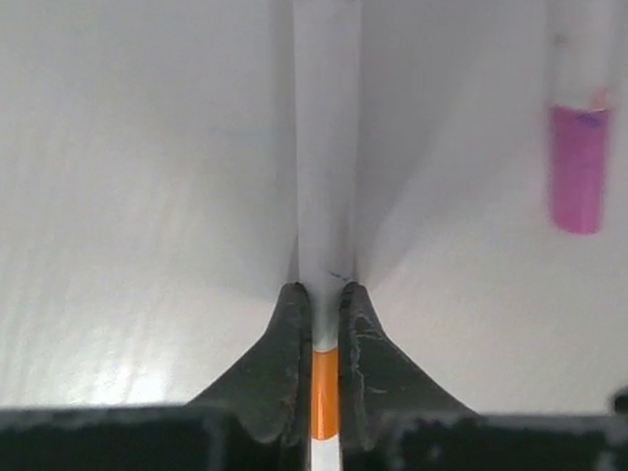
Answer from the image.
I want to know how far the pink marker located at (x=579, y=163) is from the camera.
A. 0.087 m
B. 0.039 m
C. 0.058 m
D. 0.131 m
D. 0.131 m

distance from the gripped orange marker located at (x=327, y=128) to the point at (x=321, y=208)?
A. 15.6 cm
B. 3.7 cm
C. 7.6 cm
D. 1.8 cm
D. 1.8 cm

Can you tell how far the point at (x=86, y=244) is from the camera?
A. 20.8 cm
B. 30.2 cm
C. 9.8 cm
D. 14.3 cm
D. 14.3 cm

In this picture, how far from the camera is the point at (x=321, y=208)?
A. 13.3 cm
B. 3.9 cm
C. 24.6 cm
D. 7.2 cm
A. 13.3 cm

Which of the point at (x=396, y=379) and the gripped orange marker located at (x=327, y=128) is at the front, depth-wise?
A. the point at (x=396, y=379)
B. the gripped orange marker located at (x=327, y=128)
A. the point at (x=396, y=379)

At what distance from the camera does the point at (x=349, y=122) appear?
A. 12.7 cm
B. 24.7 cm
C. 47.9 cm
A. 12.7 cm

